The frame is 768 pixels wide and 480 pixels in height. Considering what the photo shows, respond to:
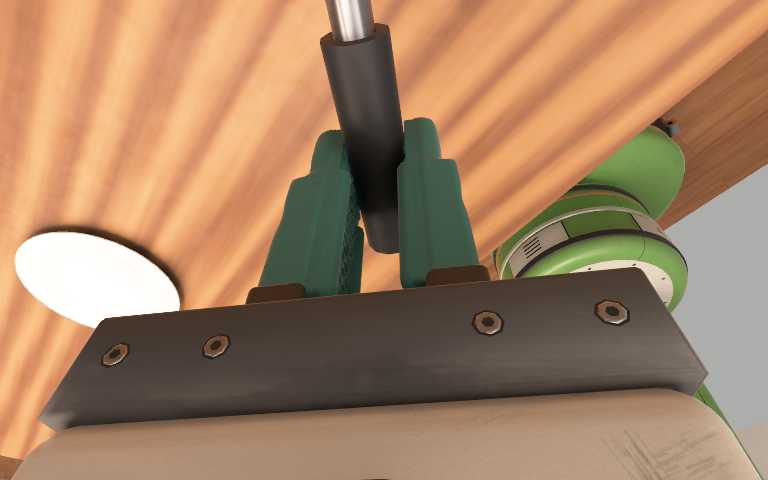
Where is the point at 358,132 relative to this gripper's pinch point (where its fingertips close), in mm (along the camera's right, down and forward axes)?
(-7, -2, -28)

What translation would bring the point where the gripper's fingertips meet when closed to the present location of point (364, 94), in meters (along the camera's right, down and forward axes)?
(-0.004, -0.011, -0.036)

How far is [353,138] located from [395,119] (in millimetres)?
14

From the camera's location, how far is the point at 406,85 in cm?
34.0

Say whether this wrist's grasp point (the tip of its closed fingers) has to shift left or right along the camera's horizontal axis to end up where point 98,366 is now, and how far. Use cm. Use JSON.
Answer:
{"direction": "left", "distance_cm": 4.6}

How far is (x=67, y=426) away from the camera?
0.205 ft

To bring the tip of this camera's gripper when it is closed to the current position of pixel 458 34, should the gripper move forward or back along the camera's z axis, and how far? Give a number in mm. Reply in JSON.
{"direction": "forward", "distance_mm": 163}

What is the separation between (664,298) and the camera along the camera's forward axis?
0.922 m

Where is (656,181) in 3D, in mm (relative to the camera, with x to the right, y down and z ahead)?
(665, -143, 1001)

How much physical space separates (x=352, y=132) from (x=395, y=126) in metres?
0.013

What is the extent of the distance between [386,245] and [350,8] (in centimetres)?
7.8

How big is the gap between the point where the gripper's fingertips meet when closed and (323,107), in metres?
0.225

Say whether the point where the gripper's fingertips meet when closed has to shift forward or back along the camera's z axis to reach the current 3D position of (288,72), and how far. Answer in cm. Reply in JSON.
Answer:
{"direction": "forward", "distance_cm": 18.3}

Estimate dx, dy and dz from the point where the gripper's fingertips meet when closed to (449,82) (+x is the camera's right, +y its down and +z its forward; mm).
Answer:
(55, -100, 188)

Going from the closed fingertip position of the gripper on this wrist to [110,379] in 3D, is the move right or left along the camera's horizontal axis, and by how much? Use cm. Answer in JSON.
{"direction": "left", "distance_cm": 4.2}

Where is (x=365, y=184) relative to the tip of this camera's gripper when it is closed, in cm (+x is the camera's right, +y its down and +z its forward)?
(-0.5, 1.1, -1.5)

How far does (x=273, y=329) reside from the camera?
6.7 cm

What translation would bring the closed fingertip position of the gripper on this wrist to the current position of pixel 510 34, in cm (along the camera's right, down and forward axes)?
(9.8, -12.7, 16.3)

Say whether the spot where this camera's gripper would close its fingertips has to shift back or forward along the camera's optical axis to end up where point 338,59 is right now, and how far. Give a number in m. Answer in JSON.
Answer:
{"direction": "back", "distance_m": 0.041}

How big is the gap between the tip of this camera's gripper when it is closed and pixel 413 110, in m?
0.221
